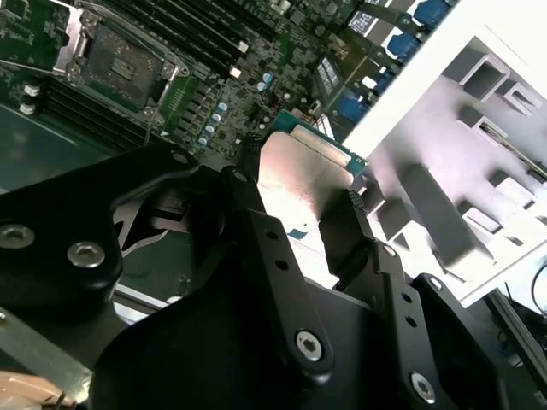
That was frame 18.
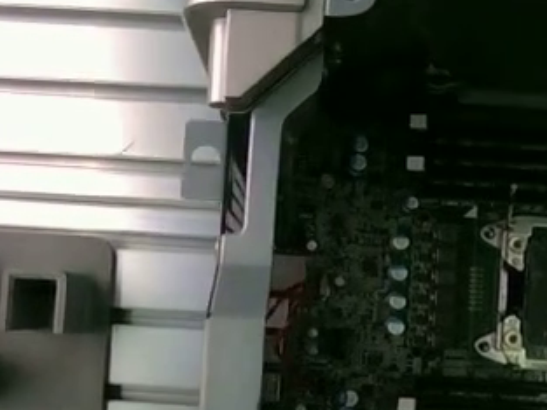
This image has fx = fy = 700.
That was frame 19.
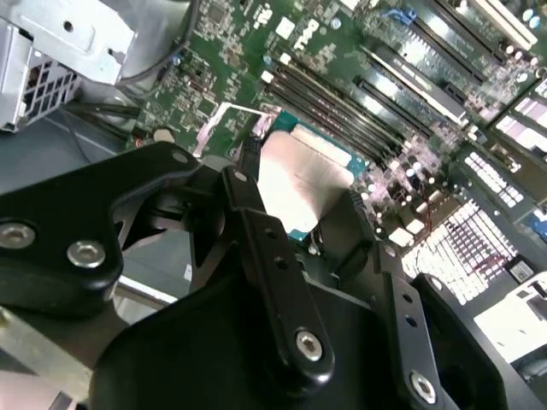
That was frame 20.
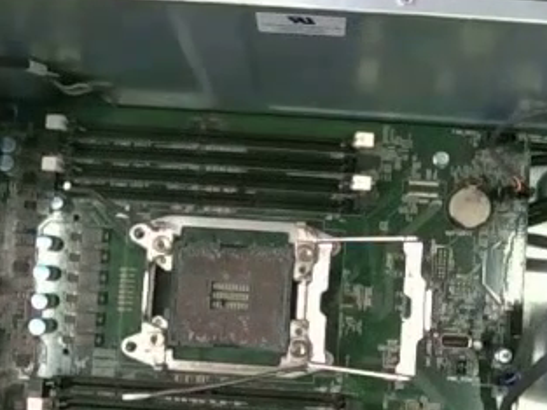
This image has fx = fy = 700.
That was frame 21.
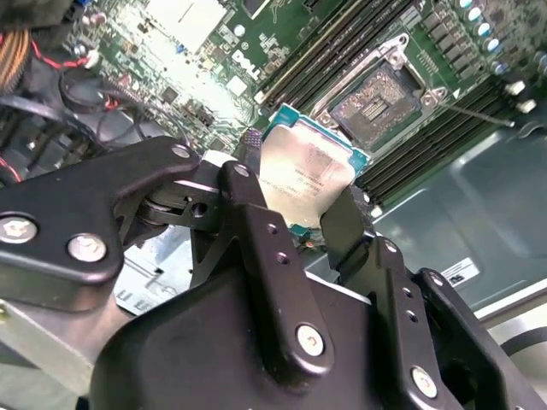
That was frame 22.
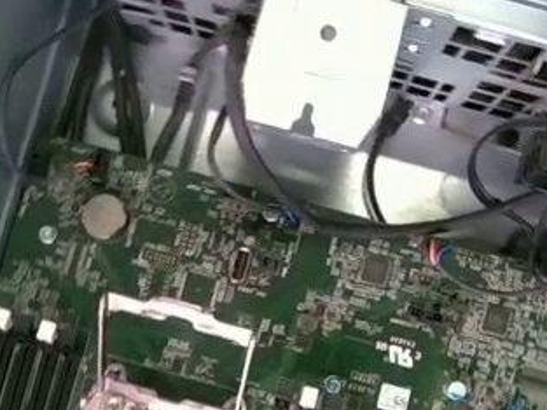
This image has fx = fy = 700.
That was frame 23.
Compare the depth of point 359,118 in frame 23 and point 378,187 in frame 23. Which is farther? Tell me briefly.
Looks like point 378,187 in frame 23.
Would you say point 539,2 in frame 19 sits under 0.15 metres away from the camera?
no
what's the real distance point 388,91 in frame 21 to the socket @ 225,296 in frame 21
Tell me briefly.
Estimated: 0.122 metres.
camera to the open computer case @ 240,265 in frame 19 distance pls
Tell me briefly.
About 0.207 metres from the camera.
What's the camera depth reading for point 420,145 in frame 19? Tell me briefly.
0.346 metres or so.
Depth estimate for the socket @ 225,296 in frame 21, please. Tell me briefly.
0.336 metres from the camera.
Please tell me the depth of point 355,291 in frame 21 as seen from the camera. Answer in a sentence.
I'd estimate 0.337 metres.
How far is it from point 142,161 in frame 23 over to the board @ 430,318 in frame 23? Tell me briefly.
Roughly 0.147 metres.
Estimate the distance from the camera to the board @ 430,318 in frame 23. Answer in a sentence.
It's about 0.299 metres away.
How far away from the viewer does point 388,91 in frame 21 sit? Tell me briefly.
0.303 metres from the camera.
